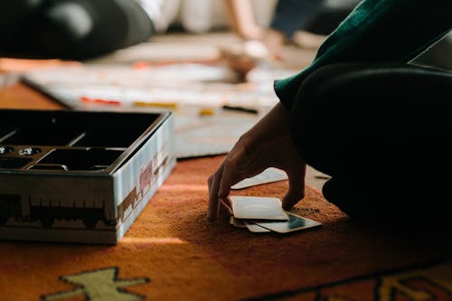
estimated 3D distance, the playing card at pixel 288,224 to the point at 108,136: 31.1 cm.
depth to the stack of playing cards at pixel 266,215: 106.3 cm.
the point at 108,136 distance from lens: 121.9 cm.
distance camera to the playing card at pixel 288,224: 104.2 cm.
